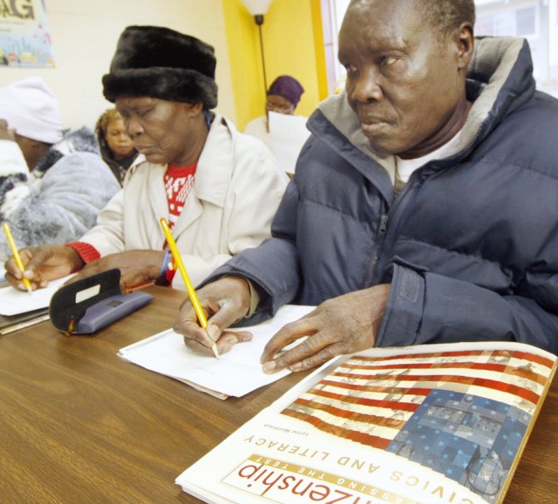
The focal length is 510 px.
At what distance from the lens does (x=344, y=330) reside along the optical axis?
2.26 ft

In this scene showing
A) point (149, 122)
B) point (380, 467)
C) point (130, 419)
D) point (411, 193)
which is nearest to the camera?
point (380, 467)

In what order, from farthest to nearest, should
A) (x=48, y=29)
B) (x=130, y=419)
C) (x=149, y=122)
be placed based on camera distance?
(x=48, y=29) → (x=149, y=122) → (x=130, y=419)

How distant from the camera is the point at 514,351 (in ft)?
1.86

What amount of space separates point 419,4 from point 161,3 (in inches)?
115

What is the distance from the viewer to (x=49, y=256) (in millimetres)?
1374

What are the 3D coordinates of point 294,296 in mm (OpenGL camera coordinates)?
(31, -91, -1055)

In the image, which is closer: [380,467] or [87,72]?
[380,467]

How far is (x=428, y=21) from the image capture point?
855 millimetres

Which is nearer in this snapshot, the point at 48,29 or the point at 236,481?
the point at 236,481

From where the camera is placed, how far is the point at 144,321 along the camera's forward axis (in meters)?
0.96

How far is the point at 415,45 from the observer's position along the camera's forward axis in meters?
0.86

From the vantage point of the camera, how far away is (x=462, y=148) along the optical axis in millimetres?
868

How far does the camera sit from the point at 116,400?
2.18 ft

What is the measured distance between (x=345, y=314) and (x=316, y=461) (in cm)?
27

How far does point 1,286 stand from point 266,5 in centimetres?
322

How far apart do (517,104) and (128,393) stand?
2.58 feet

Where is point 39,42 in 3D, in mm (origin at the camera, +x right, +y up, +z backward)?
(-1240, 1085, -2649)

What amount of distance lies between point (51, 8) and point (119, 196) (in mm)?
1576

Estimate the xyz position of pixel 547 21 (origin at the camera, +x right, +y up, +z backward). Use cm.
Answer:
(186, 160, -359)

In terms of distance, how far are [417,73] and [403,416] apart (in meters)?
0.61

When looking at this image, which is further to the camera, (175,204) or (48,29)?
(48,29)

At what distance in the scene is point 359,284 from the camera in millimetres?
1013
